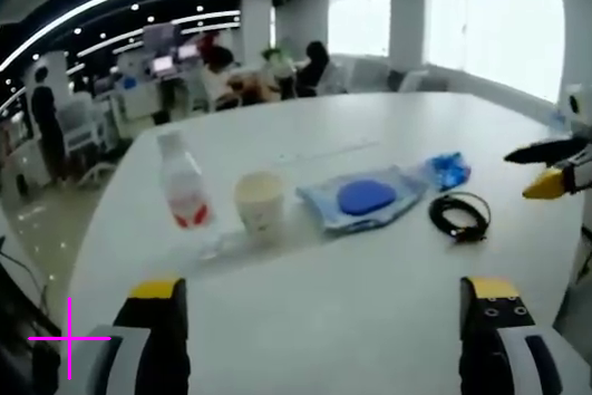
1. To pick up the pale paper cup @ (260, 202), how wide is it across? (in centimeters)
5.7
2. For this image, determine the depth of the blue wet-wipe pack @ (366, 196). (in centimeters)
39.2
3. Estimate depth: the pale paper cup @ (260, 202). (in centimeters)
27.1
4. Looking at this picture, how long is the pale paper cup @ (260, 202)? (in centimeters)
9.0
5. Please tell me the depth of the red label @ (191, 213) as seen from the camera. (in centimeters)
23.8
